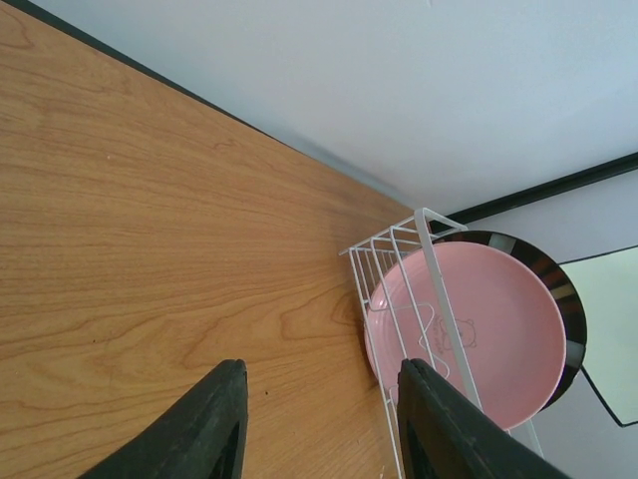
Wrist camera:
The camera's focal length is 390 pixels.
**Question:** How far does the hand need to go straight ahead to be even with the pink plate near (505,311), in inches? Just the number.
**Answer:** 10.6

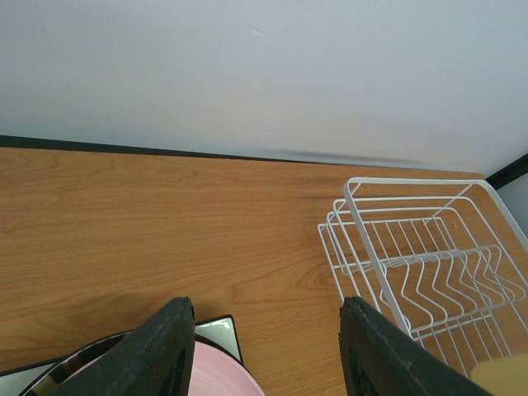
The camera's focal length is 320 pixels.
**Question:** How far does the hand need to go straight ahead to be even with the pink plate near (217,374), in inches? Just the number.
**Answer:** 4.5

